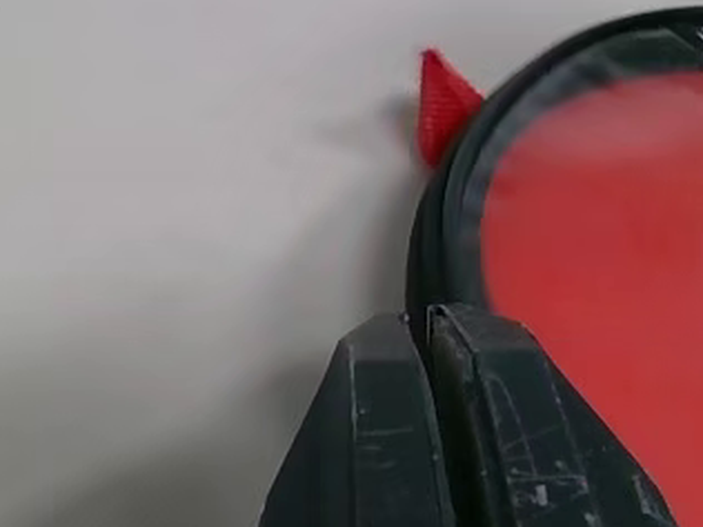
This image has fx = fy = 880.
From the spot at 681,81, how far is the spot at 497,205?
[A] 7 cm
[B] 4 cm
[A]
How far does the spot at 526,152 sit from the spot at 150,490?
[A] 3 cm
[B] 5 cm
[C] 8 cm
[C]
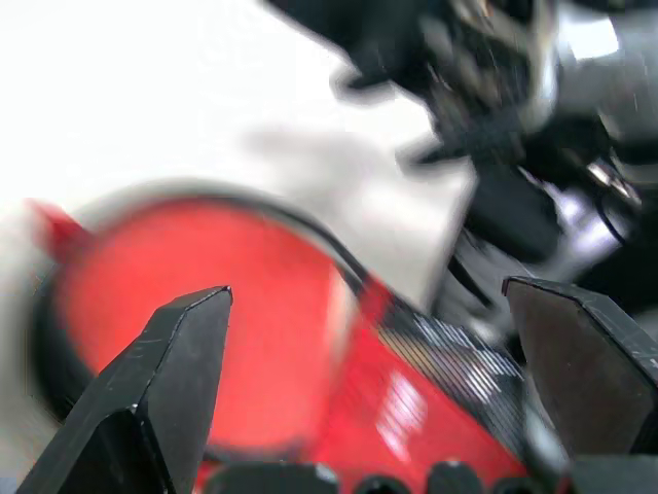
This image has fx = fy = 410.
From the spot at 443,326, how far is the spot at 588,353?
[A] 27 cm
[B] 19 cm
[B]
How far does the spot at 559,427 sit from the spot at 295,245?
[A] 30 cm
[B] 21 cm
[B]
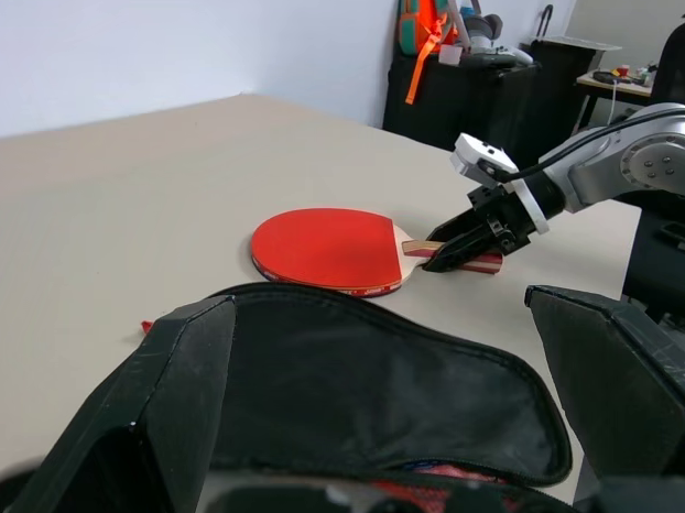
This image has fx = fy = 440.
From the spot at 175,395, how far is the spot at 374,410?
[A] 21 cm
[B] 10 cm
[A]
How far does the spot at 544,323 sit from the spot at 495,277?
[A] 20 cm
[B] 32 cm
[B]
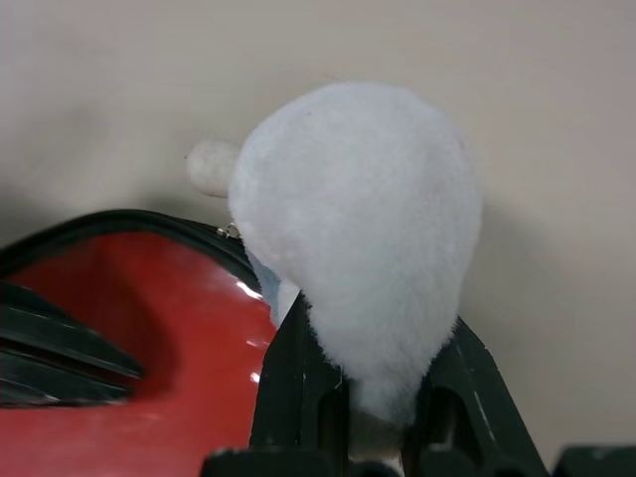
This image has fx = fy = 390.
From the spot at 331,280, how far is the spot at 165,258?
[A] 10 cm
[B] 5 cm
[A]
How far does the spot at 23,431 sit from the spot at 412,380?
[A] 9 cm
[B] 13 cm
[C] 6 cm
[B]
